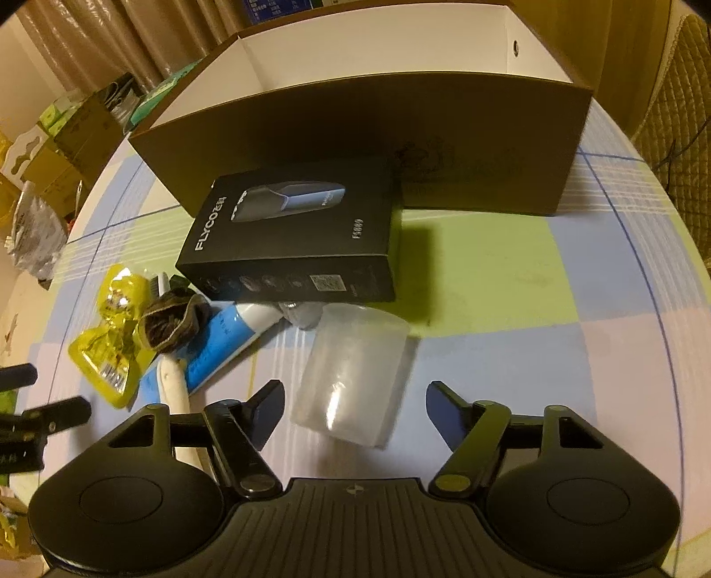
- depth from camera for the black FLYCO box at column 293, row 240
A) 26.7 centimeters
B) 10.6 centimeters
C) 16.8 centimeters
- C) 16.8 centimeters
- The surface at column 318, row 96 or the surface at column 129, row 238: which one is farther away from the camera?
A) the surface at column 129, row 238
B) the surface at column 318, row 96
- A) the surface at column 129, row 238
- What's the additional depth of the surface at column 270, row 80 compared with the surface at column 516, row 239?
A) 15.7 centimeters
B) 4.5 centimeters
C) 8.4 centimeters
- A) 15.7 centimeters
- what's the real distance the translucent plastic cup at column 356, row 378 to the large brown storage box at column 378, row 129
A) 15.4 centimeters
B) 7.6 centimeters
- A) 15.4 centimeters
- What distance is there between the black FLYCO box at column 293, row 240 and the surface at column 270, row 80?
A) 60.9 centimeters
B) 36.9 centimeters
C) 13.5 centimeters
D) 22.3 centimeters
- B) 36.9 centimeters
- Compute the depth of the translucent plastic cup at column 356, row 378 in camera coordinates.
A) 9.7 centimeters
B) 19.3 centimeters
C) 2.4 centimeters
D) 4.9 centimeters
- B) 19.3 centimeters
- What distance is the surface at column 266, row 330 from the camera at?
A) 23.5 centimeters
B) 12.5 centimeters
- A) 23.5 centimeters
